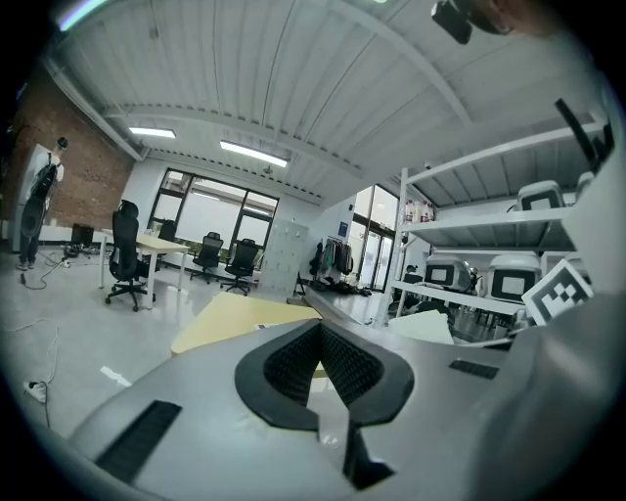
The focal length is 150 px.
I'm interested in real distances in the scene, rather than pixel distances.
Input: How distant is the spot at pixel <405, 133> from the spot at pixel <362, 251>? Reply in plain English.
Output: Roughly 4.12 m.
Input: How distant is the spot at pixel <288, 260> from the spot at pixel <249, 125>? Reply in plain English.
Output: Roughly 2.83 m.
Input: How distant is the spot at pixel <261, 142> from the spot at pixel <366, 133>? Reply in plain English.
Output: Roughly 1.85 m.
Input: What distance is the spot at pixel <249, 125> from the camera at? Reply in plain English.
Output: Approximately 1.78 m.
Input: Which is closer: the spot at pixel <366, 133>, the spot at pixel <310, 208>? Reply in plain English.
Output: The spot at pixel <366, 133> is nearer.
